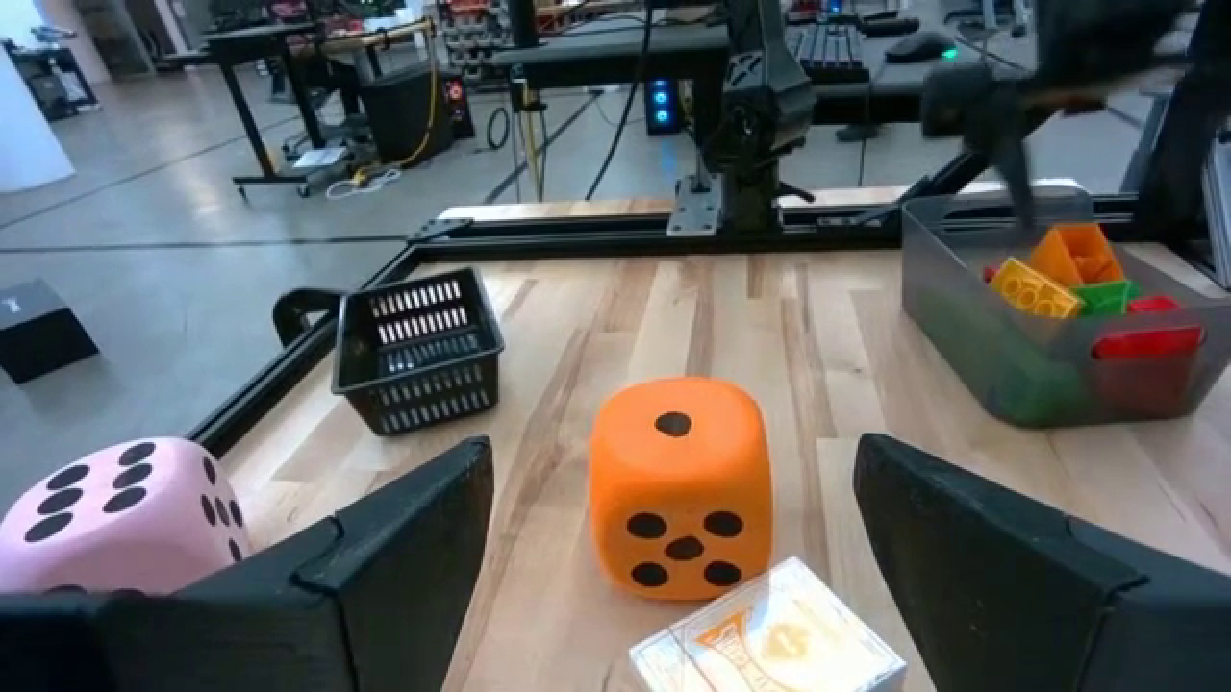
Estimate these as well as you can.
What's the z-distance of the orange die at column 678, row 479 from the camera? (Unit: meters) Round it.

0.26 m.

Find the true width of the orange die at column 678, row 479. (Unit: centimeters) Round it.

8 cm.

